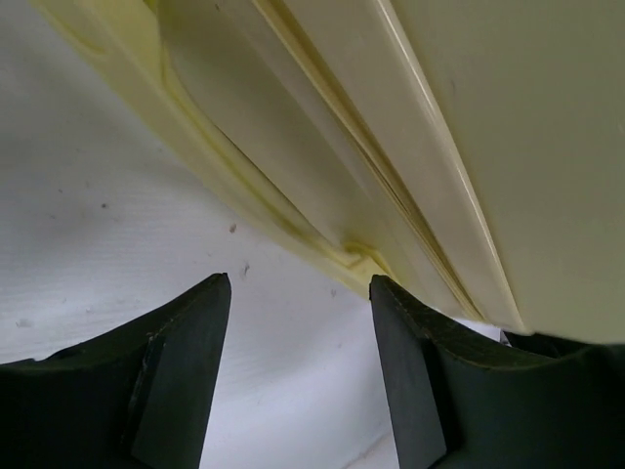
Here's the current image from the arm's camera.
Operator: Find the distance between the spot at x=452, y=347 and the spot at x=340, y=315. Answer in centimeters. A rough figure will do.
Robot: About 23 centimeters
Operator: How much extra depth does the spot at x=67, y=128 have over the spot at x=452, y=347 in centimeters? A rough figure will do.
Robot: About 8 centimeters
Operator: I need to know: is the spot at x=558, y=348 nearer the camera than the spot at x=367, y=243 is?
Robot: No
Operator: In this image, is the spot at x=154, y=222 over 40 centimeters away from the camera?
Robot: No
